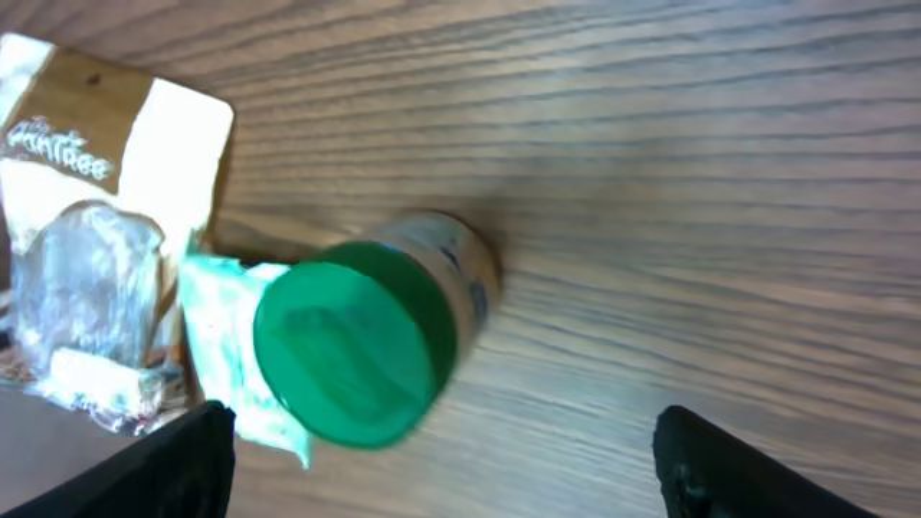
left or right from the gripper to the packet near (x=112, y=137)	left
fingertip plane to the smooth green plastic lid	4.4 centimeters
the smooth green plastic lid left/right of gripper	left
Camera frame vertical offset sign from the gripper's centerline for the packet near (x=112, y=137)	up
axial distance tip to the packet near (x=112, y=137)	16.4 centimeters
